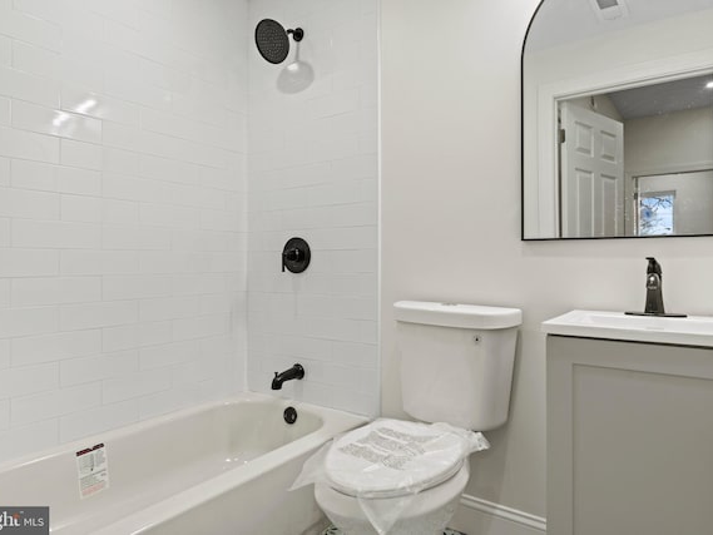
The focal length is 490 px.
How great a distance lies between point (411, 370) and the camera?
1.84 m

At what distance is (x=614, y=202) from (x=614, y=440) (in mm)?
760

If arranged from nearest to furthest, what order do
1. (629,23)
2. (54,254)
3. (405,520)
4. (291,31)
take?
(405,520)
(629,23)
(54,254)
(291,31)

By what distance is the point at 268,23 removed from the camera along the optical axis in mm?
2195

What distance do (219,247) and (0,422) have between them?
3.66 feet

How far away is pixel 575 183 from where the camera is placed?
1.65 m

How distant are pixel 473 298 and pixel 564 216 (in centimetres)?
45

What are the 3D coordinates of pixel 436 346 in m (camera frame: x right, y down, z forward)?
(0.29, 0.29, 1.76)

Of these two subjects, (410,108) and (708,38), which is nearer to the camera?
(708,38)

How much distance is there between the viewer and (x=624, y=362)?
119 centimetres

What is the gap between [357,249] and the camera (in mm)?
2176

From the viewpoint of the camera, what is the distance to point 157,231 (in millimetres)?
2155

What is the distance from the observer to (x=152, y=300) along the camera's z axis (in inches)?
84.1

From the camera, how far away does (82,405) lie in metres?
1.90

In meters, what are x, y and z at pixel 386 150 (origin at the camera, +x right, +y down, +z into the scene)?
(0.13, -0.50, 2.10)

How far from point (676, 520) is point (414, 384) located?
2.93 feet

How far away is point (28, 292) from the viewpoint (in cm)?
175

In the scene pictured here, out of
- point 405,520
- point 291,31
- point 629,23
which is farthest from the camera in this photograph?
point 291,31

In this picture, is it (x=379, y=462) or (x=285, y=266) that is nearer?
(x=379, y=462)

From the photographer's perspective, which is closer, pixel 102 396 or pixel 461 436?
pixel 461 436

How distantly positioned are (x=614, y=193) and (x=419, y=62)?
95 centimetres

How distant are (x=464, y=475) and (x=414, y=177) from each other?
1.15 metres

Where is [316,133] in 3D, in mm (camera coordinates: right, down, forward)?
(-188, -630, 2300)
